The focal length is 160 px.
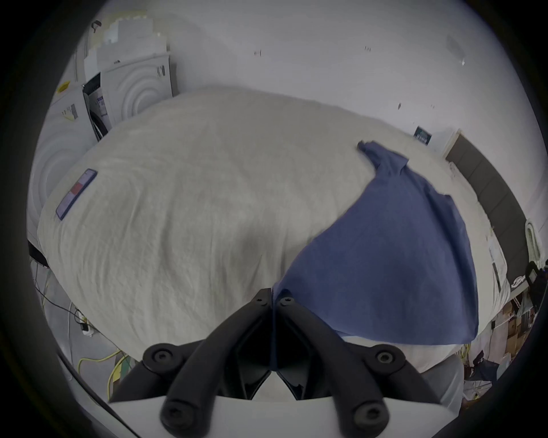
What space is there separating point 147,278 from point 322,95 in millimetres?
1175

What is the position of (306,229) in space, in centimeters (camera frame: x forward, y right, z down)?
(21.9, 4.5, 1.4)

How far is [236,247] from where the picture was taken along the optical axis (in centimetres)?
19.2

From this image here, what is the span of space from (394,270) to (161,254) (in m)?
0.323

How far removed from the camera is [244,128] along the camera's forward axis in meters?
0.375

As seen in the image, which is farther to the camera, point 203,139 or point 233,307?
point 203,139

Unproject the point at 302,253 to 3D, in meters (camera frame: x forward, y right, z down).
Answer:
(0.193, 0.034, 0.041)

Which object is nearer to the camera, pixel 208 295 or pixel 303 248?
pixel 208 295

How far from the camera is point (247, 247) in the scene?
0.194 meters

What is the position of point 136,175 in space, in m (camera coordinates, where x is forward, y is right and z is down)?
(0.241, -0.279, -0.089)

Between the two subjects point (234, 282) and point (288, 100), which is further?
point (288, 100)

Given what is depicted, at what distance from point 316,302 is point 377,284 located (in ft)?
0.307

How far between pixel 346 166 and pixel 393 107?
989mm

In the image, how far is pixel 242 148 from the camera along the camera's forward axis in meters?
0.316

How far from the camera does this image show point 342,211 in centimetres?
24.7

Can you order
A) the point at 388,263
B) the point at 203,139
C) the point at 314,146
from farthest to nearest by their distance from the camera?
1. the point at 314,146
2. the point at 203,139
3. the point at 388,263

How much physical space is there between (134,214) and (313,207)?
0.943 ft

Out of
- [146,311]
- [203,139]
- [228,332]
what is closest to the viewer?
[228,332]

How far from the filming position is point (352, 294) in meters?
0.167

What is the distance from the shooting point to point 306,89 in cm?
79.4

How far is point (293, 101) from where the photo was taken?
667 mm

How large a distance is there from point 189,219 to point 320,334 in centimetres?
20.7

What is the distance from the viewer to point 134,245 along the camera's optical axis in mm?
168
